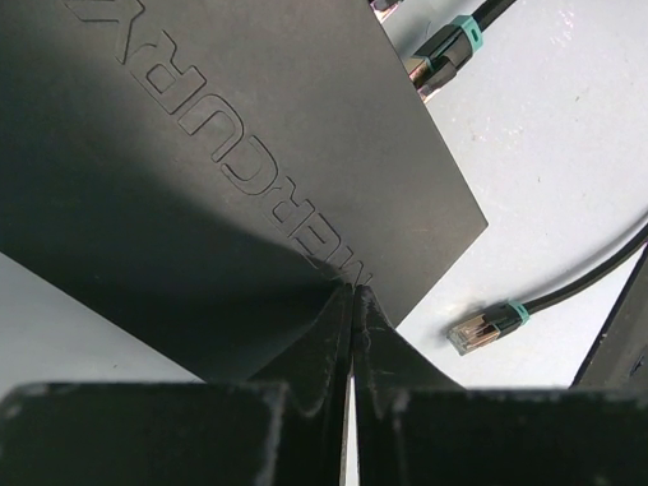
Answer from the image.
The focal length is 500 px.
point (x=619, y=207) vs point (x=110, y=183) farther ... Point (x=619, y=207).
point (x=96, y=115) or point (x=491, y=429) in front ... Point (x=491, y=429).
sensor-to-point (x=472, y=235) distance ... 173 millimeters.
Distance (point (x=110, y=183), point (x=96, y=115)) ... 14 millimeters.
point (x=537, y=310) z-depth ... 248 millimeters.
